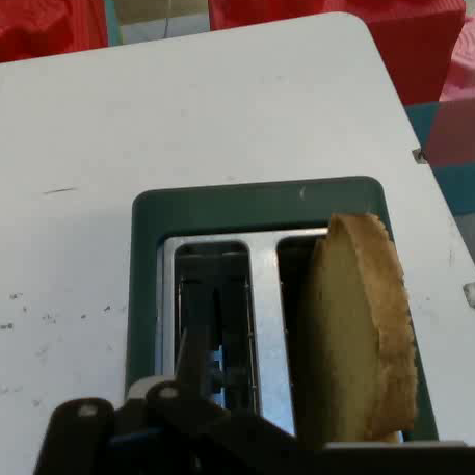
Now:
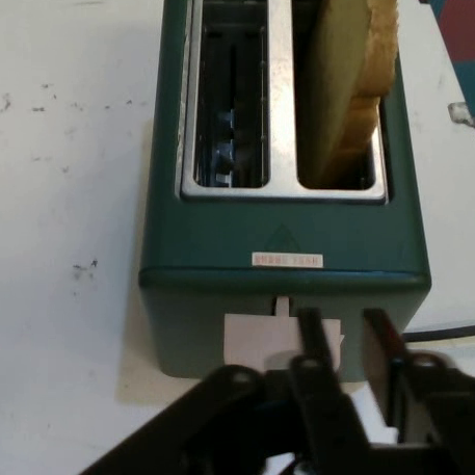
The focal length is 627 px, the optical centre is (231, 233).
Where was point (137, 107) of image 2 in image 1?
[117, 314]
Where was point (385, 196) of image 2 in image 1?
out of view
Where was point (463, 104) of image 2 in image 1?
out of view
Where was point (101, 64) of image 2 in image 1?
[75, 264]
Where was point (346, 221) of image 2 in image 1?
out of view
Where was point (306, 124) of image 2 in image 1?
[307, 387]
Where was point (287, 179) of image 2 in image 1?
out of view
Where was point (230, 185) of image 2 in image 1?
hidden
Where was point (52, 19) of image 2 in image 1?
[21, 213]
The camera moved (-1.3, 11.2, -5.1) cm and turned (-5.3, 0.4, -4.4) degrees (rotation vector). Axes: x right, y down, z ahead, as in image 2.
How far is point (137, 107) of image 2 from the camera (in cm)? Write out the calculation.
In image 1: (117, 314)
Lens distortion: small
Corrected for the turn = (117, 314) rotated by (5.3, -0.4, 4.4) degrees = (110, 247)
Disparity in y = 247 - 107 = 140 px
Pixels from centre = 247 - 233 = 14 px
Depth = (focal length * move down - pixels from centre * move ahead) / disparity = (627 * 11.2 - 14 * (-5.1)) / 140 = (7022.4 - (-71.4)) / 140 = 7093.8 / 140 = 50.7 cm
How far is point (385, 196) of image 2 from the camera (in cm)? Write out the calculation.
In image 1: out of view, so can't triangulate
Depth: about 28.3 cm
